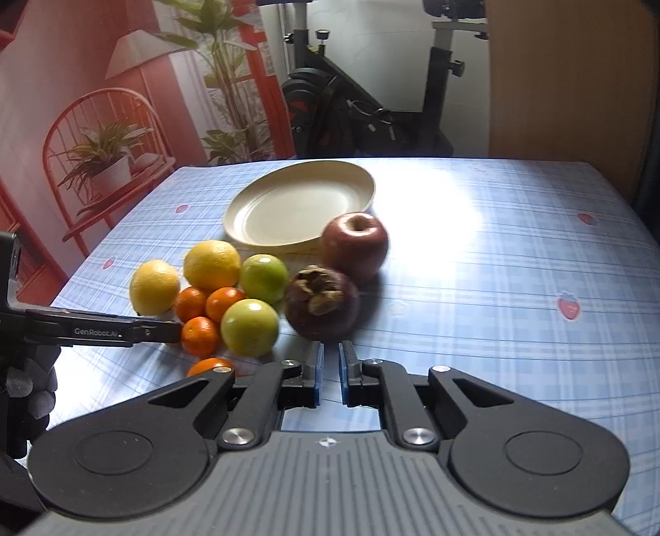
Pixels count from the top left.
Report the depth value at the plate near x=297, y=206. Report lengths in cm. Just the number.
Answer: 38.5
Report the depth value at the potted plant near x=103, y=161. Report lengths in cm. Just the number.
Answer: 69.0
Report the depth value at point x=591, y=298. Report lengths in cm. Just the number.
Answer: 20.6
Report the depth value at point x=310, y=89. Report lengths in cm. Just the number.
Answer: 102.9
